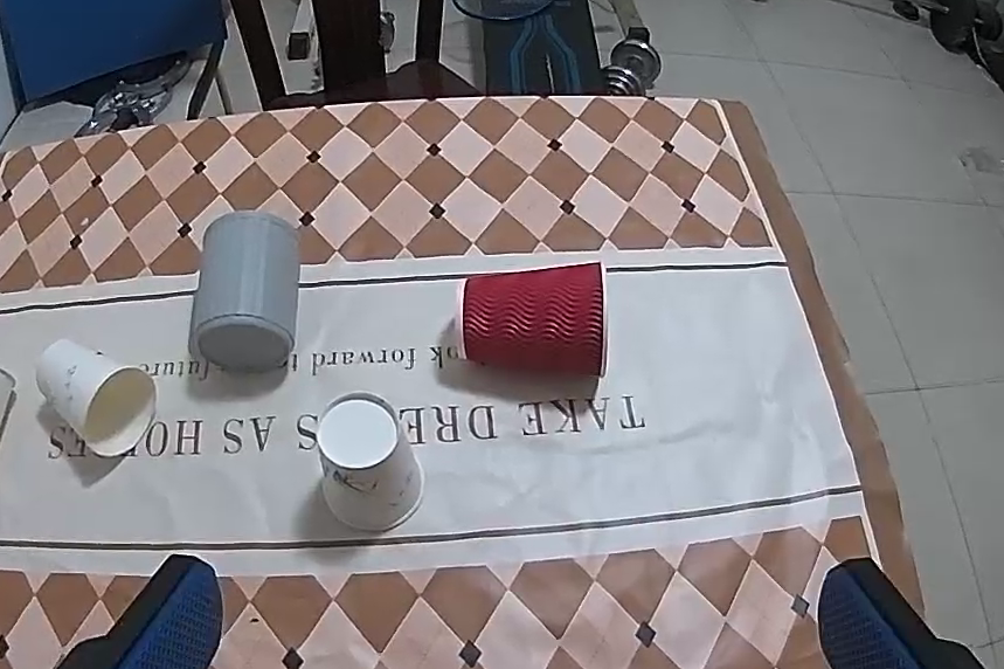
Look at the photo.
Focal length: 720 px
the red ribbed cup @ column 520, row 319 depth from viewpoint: 0.513 meters.
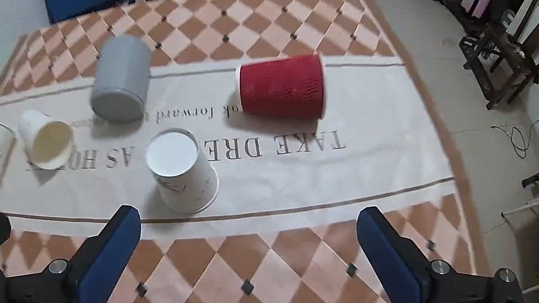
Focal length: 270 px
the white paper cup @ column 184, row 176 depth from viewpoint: 0.242 meters.
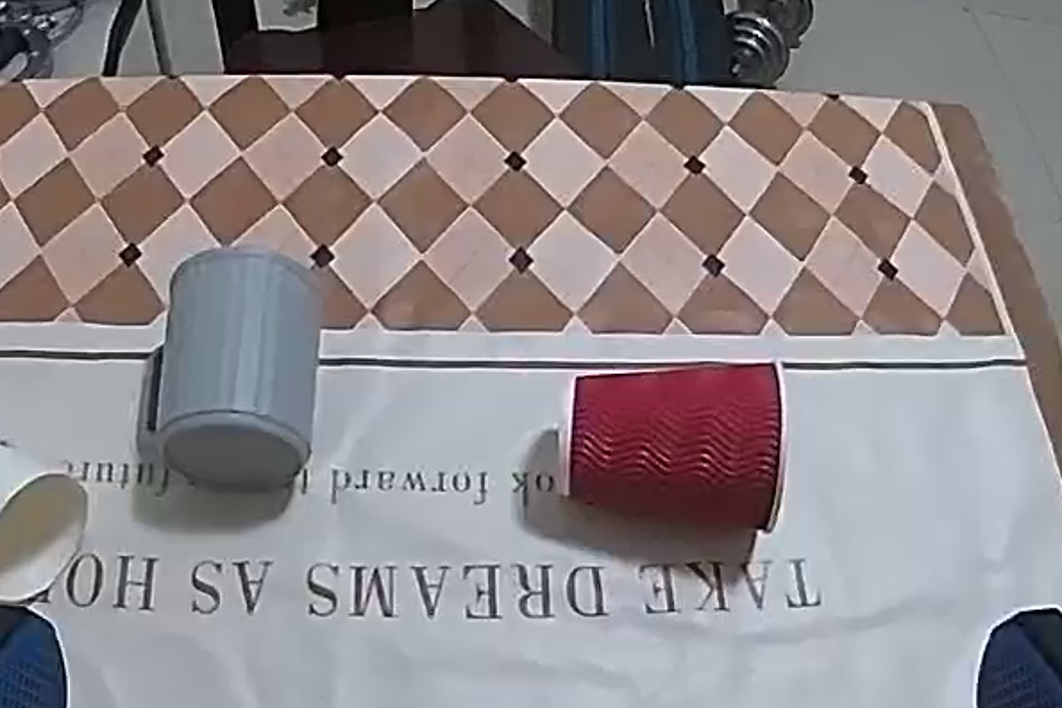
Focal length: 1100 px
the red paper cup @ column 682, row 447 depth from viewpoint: 0.524 meters.
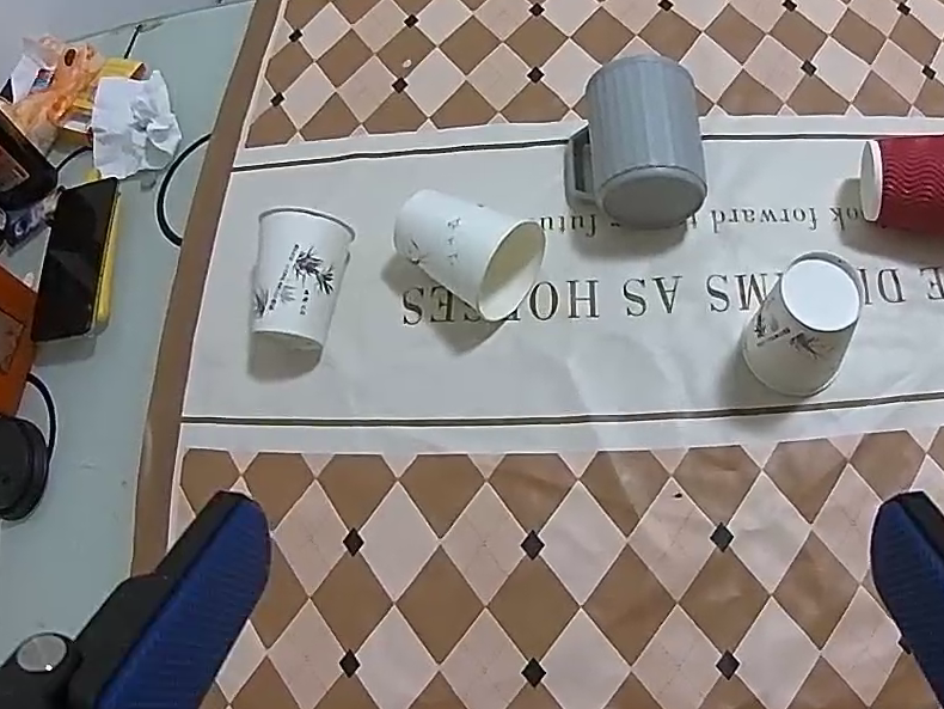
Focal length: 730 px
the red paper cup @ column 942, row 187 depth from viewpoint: 0.471 meters.
